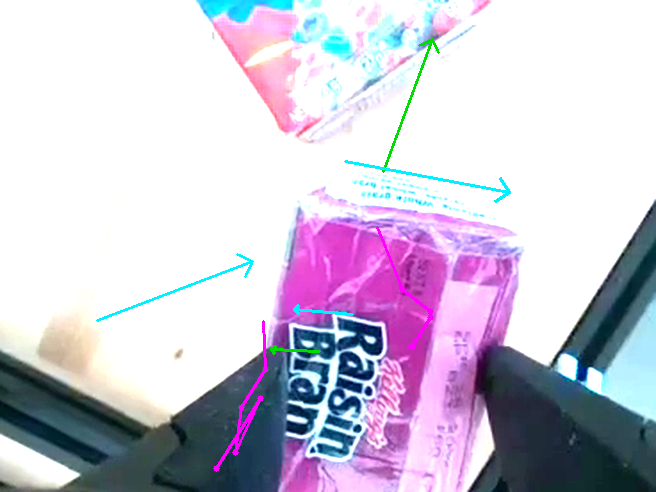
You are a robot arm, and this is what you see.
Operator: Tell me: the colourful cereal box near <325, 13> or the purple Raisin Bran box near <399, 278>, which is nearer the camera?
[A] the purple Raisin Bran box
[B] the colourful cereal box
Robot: [A] the purple Raisin Bran box
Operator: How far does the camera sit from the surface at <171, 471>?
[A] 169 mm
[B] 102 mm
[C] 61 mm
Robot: [C] 61 mm
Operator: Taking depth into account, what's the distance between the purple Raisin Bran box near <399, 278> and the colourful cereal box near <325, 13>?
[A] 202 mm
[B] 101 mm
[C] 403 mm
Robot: [B] 101 mm
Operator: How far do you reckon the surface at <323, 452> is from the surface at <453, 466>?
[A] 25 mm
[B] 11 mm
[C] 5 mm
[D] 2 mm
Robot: [A] 25 mm
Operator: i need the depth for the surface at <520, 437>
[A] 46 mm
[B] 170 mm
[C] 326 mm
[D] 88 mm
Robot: [D] 88 mm
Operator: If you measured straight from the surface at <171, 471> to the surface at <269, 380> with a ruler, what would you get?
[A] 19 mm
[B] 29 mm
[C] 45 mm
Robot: [B] 29 mm
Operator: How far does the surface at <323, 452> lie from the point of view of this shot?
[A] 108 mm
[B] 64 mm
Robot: [A] 108 mm
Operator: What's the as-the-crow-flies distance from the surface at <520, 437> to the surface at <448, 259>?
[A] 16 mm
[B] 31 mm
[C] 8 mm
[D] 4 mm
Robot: [B] 31 mm
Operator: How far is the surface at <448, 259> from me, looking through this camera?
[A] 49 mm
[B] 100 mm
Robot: [B] 100 mm
